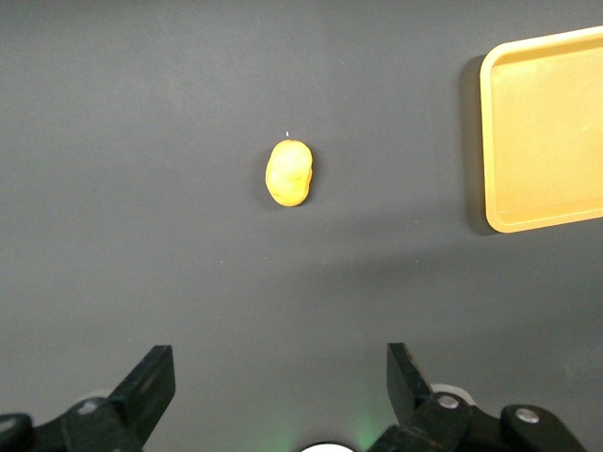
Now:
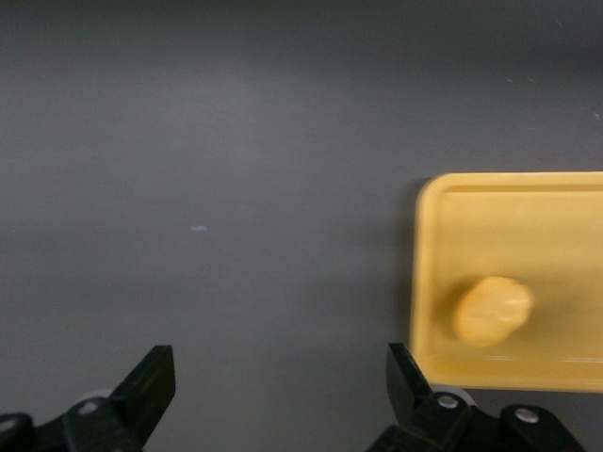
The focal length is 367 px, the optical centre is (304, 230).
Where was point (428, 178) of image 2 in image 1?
[478, 57]
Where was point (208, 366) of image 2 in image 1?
[309, 263]
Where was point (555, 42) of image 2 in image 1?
out of view
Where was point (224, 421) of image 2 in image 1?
[329, 310]
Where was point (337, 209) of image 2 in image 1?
[406, 98]
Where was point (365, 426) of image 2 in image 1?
[449, 287]
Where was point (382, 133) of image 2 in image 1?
[436, 23]
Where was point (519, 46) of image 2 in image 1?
out of view
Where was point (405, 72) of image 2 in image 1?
out of view
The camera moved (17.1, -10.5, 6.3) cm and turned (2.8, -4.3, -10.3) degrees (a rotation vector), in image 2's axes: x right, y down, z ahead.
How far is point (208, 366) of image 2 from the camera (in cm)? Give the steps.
Same point in image 1: (309, 263)
Lens distortion: small
Corrected for the turn = (309, 263) rotated by (-2.8, 4.3, 10.3) degrees = (329, 284)
Parallax in x = 329 - 208 = 121 px
Pixels from centre = 329 - 304 = 25 px
Depth = (focal length * move right - pixels from centre * move ahead) / parallax = (367 * 17.1 - 25 * 6.3) / 121 = (6275.7 - 157.5) / 121 = 6118.2 / 121 = 50.6 cm
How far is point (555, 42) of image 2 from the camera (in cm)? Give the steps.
Same point in image 1: out of view, so can't triangulate
Depth by eye: about 39.2 cm
